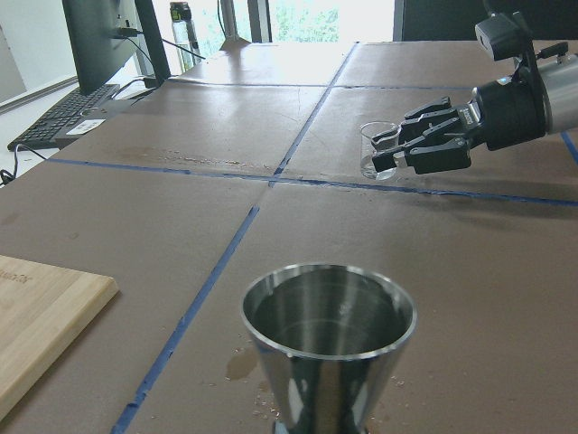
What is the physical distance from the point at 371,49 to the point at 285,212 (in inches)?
31.12

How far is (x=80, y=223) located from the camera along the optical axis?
0.527 m

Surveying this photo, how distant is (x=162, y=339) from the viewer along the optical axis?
1.202 feet

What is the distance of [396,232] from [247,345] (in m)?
0.211

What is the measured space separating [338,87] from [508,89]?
484 mm

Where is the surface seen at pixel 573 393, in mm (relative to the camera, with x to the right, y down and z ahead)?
(202, 124, 296)

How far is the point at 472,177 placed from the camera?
21.55 inches

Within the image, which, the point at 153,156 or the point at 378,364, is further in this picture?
the point at 153,156

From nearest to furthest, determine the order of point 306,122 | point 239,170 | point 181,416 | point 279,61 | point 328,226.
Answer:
point 181,416, point 328,226, point 239,170, point 306,122, point 279,61

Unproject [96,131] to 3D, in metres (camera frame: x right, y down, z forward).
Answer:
(-0.359, -0.163, 0.780)

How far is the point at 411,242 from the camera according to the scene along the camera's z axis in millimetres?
448

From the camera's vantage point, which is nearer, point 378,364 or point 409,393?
point 378,364

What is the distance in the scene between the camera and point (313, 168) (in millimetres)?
600

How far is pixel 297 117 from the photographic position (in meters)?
0.767

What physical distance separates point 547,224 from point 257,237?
0.317 m

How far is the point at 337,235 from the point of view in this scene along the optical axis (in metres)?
0.469

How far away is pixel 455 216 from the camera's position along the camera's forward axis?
48.0 centimetres

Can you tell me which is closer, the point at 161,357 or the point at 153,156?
the point at 161,357

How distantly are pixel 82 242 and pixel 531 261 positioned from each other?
48.8 centimetres

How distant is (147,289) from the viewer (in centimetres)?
42.0

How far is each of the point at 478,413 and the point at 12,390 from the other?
1.124 feet

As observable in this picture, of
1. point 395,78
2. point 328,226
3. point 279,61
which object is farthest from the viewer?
point 279,61

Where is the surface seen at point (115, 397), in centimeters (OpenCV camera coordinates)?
(-13.4, 13.7, 32.2)
